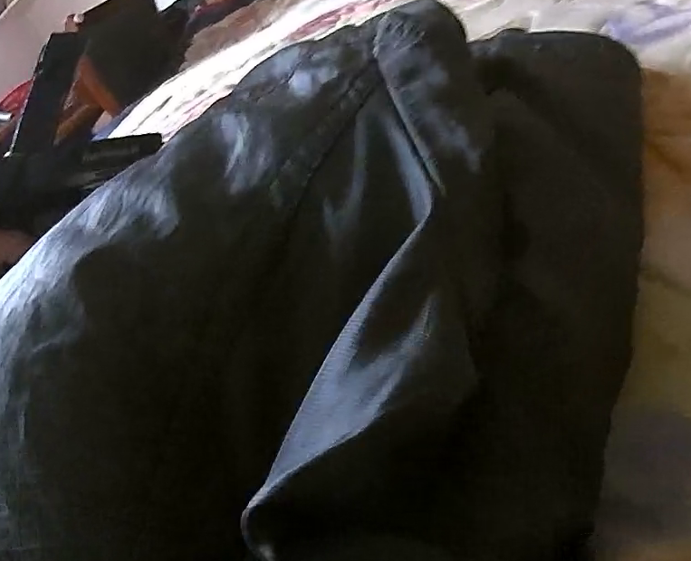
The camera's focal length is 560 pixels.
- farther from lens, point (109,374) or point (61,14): point (61,14)
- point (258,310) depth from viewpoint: 0.13 m
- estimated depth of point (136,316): 0.12 m
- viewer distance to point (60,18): 1.86 m
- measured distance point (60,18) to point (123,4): 0.78 m
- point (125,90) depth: 1.30 m
